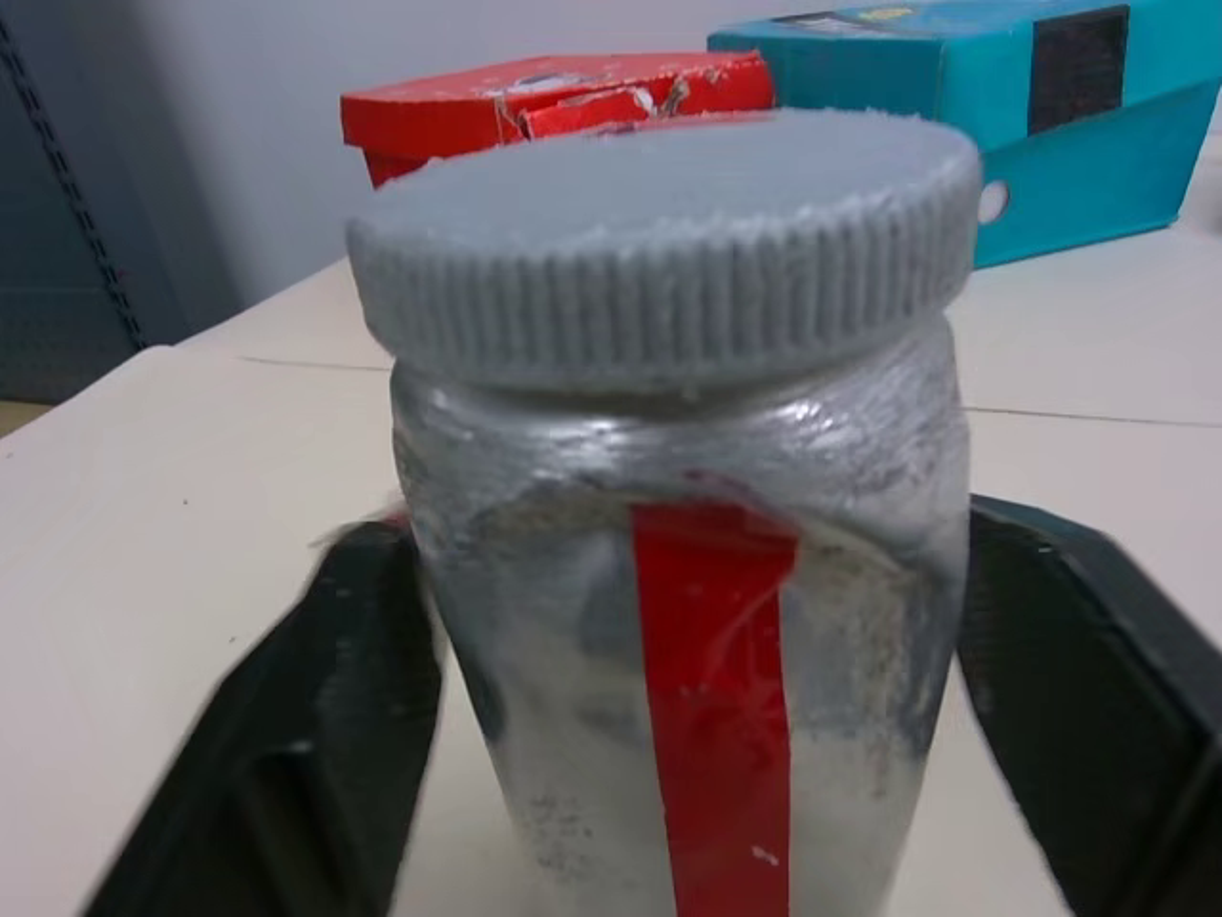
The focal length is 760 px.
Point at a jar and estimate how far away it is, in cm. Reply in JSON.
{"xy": [680, 430], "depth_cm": 5.5}
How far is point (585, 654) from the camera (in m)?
0.063
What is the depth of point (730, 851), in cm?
7.2
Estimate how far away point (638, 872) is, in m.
0.077
